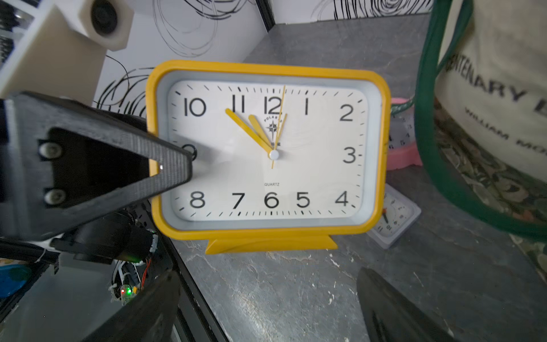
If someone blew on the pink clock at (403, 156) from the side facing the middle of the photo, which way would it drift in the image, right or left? Right
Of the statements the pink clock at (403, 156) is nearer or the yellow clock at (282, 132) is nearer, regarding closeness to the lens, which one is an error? The pink clock is nearer
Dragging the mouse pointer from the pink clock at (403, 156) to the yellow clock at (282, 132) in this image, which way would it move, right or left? Left
